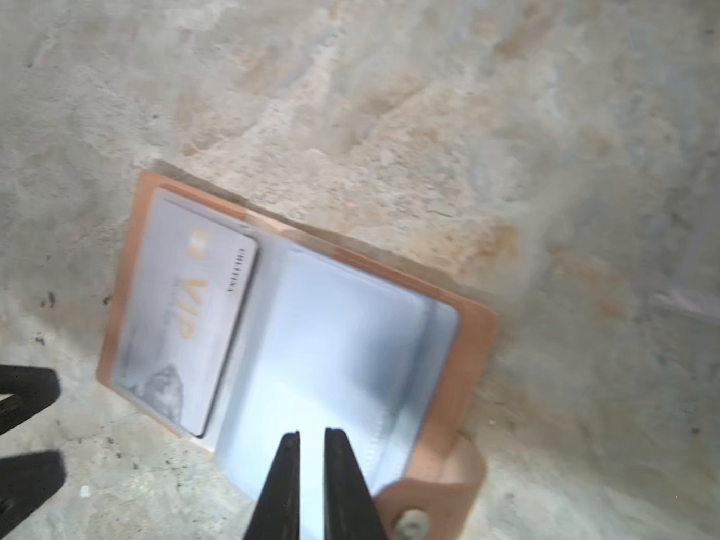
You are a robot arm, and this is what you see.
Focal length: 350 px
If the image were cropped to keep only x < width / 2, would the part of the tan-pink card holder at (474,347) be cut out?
yes

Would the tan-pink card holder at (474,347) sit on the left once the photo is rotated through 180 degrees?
yes

